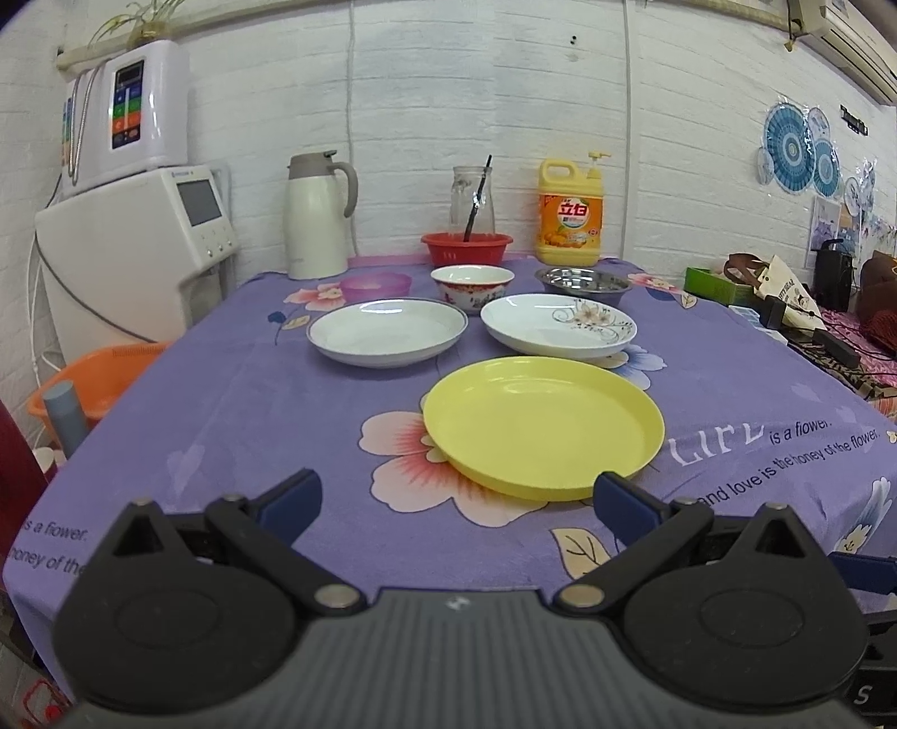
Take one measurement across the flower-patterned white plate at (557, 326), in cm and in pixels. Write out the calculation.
Physical size ~ 17.4 cm
Edges: (480, 317), (636, 335)
Apparent size = sqrt((636 - 480)**2 + (335 - 317)**2) = 157 px
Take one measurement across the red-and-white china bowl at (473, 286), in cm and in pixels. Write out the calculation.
Physical size ~ 8.6 cm
Edges: (438, 289), (505, 289)
Apparent size = 505 - 438 = 67 px
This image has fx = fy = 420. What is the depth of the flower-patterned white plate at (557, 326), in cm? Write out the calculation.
Distance from the camera = focal length * physical size / apparent size = 420 * 17.4 / 157 = 46.5 cm
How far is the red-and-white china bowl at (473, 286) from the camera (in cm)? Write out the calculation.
Distance from the camera = focal length * physical size / apparent size = 420 * 8.6 / 67 = 53.9 cm
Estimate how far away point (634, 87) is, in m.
0.801
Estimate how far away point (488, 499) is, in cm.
25.0
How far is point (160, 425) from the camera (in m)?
0.302
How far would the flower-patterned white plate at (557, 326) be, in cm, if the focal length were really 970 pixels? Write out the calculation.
Distance from the camera = focal length * physical size / apparent size = 970 * 17.4 / 157 = 107.5 cm
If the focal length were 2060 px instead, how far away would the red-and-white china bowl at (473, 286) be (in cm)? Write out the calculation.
Distance from the camera = focal length * physical size / apparent size = 2060 * 8.6 / 67 = 264.4 cm
